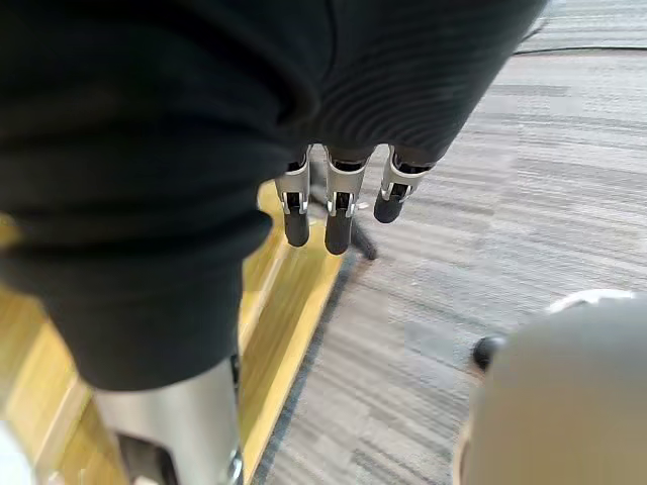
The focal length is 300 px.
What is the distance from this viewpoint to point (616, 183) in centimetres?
50.1

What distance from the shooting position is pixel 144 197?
44 millimetres

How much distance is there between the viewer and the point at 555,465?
0.14m

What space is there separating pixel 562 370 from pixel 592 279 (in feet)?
1.47

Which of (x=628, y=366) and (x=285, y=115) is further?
(x=628, y=366)

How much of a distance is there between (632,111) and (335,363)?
71.0 centimetres

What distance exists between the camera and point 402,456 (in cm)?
51.4

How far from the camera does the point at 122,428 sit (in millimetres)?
54

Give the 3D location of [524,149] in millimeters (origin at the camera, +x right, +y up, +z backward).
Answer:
(401, 203, -583)

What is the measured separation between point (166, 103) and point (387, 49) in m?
0.04

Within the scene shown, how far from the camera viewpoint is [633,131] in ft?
1.68

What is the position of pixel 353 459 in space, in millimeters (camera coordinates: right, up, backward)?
(68, -368, -545)

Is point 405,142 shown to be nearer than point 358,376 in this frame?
Yes

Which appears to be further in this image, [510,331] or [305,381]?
[305,381]

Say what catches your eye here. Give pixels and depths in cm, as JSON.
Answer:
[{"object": "low board", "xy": [292, 293], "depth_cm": 58.1}]

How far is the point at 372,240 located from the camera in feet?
2.16

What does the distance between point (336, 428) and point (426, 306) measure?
28.6cm

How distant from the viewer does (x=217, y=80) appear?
41mm
